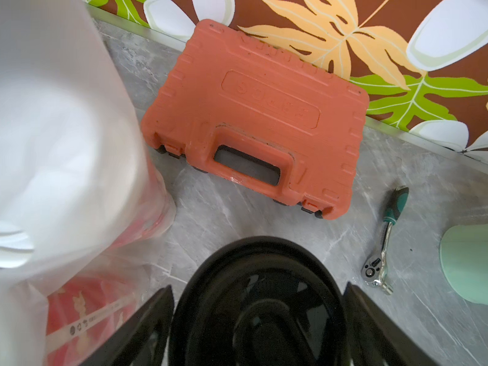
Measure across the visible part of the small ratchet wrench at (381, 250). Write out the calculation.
Actual span ≈ 12.6 cm
Opposite edges: (376, 286), (390, 196)
Apparent span = √((390 - 376)² + (286 - 196)²) = 91 px
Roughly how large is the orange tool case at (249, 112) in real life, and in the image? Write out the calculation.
Actual span ≈ 25.9 cm
Opposite edges: (167, 79), (357, 157)
Apparent span = √((357 - 167)² + (157 - 79)²) = 205 px
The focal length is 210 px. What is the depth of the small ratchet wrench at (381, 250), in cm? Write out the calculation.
Distance = focal length × actual span / apparent span = 210 × 12.6 / 91 = 29.1 cm
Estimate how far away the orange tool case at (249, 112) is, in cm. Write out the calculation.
Distance = focal length × actual span / apparent span = 210 × 25.9 / 205 = 26.5 cm
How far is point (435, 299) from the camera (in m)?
0.29
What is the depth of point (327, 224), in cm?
29.8
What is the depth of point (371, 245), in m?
0.30
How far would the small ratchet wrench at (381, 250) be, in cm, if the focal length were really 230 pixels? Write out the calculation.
Distance = focal length × actual span / apparent span = 230 × 12.6 / 91 = 31.8 cm
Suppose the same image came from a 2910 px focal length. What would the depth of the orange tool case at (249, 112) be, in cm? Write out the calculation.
Distance = focal length × actual span / apparent span = 2910 × 25.9 / 205 = 367.7 cm
